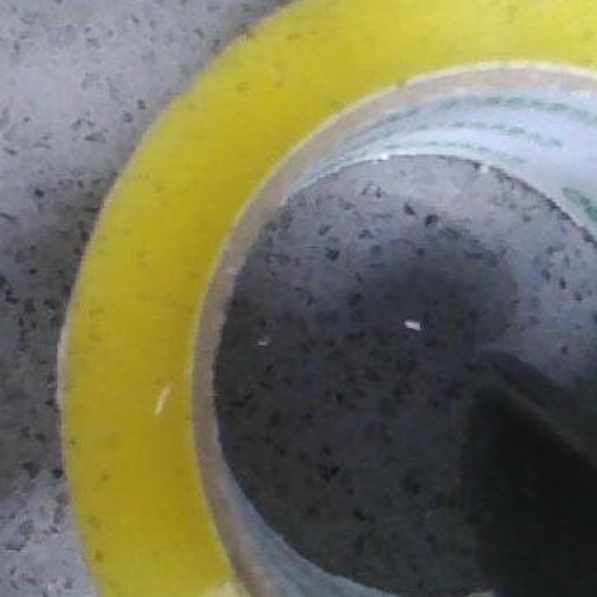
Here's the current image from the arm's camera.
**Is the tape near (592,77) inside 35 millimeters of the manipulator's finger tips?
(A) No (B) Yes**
A

